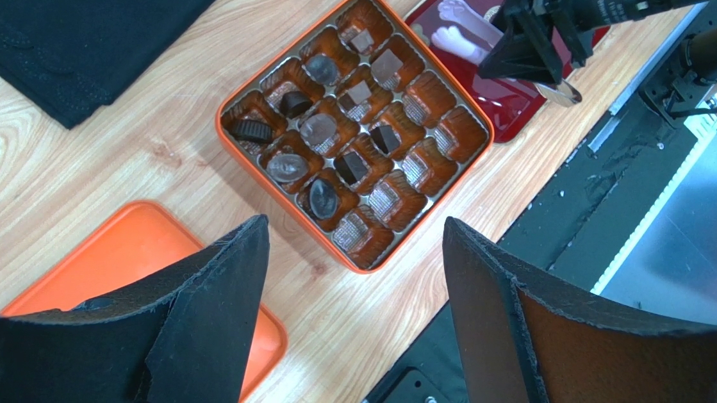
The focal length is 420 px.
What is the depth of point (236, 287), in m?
0.11
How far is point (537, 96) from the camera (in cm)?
45.3
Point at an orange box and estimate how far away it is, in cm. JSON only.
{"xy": [418, 106], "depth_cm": 38.9}
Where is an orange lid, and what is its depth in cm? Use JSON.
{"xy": [142, 240], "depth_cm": 34.7}
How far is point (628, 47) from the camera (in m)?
0.50
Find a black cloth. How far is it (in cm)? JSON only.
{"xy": [65, 11], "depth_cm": 34.1}
